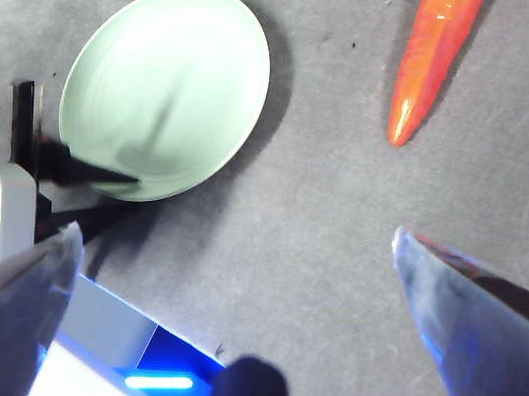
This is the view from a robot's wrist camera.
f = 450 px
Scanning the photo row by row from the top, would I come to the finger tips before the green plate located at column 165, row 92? No.
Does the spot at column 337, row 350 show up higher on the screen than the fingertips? No.
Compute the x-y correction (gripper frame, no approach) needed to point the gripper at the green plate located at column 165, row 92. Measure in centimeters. It's 6.8 centimeters left and 2.6 centimeters down.
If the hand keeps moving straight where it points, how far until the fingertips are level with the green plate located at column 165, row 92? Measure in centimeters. About 28.6 centimeters, forward only.
